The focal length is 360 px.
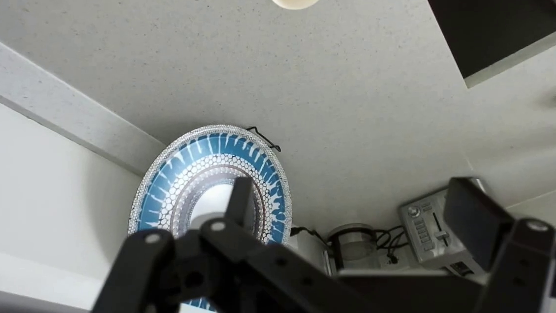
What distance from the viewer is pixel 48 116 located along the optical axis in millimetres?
652

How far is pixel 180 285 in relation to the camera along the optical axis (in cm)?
11.2

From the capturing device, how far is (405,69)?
0.726 meters

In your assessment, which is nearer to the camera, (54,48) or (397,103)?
(54,48)

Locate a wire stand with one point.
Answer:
(270,143)

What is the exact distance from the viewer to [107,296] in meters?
0.086

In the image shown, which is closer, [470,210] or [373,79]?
[470,210]

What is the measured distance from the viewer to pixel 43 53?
63.8 cm

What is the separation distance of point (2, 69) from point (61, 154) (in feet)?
0.548

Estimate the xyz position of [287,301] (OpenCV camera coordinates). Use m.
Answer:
(0.002, 0.032, 0.080)

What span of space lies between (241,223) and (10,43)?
699 millimetres

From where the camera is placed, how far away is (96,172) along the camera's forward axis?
27.50 inches

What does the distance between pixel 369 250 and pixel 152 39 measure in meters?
0.931

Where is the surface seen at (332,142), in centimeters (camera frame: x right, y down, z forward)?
(13.3, -3.4, 88.2)

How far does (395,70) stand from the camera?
28.57 inches

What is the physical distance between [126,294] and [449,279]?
81 millimetres

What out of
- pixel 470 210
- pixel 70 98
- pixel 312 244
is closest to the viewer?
pixel 470 210

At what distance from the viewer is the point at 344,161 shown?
0.944 m
